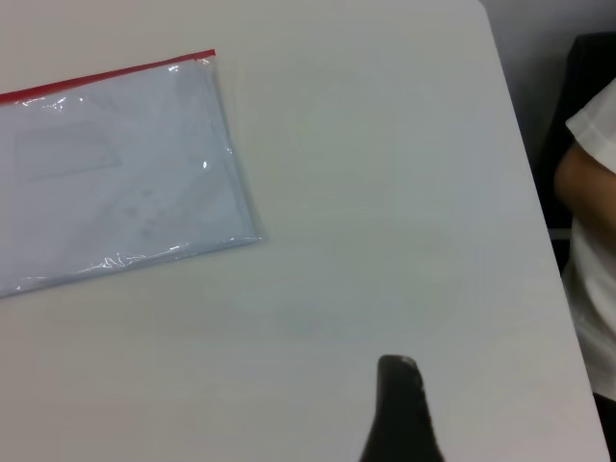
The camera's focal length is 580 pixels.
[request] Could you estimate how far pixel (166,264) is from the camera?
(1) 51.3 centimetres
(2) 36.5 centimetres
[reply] 1
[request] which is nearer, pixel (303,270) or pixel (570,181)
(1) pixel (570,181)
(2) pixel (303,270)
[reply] 2
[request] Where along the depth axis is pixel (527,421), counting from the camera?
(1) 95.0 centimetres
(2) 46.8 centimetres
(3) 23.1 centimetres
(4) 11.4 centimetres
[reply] 2
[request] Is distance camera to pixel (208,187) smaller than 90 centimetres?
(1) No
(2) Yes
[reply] 2
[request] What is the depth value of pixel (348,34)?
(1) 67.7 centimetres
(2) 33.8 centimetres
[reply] 1
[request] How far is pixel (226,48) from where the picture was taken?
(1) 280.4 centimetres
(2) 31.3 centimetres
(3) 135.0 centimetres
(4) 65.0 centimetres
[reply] 4
